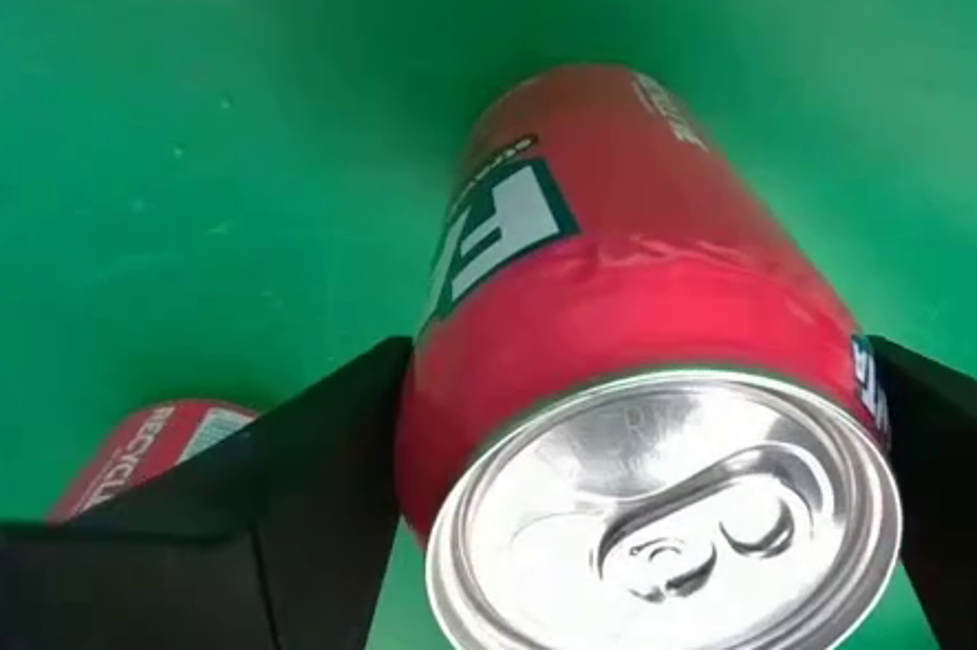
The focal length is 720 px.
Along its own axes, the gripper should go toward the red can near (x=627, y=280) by 0.006 m left and 0.026 m up.
